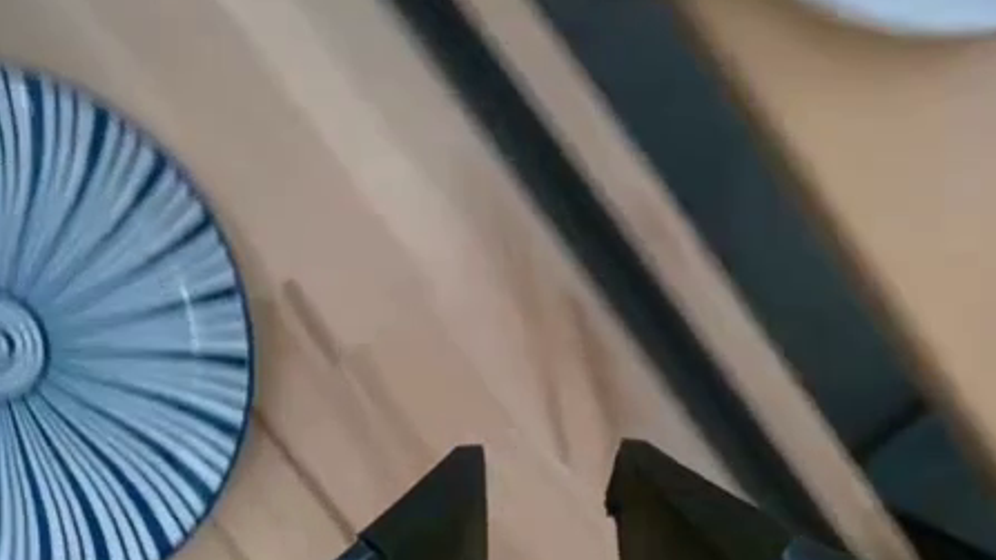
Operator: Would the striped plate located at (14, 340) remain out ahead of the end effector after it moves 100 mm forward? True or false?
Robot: True.
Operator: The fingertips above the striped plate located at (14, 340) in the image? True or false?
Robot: False.
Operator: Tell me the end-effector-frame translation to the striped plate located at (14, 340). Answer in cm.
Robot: left 19.8, then down 3.6, then forward 17.8
